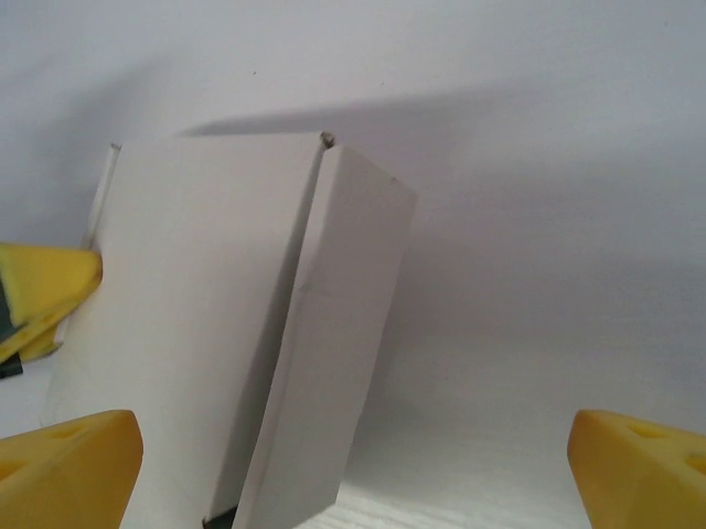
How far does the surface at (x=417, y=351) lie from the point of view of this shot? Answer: Estimated at 0.147 meters.
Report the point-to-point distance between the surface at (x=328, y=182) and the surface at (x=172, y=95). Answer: Straight line: 0.195 meters.
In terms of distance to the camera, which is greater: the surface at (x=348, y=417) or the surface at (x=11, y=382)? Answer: My answer is the surface at (x=11, y=382).
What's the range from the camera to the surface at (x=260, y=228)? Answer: Somewhere near 0.116 meters.
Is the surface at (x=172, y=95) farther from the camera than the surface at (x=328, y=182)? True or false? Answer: true
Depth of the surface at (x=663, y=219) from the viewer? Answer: The camera is 0.117 meters from the surface at (x=663, y=219).
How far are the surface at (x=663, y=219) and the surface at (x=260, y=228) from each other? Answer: I get 0.110 meters.
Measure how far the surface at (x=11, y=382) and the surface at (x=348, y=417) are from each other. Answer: Roughly 0.286 meters in a straight line.
